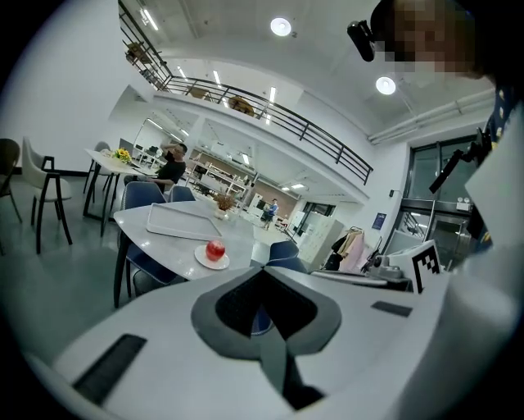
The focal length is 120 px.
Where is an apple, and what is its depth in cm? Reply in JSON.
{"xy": [216, 248], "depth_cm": 46.1}
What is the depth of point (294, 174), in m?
4.707
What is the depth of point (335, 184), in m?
3.157
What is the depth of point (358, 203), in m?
3.522
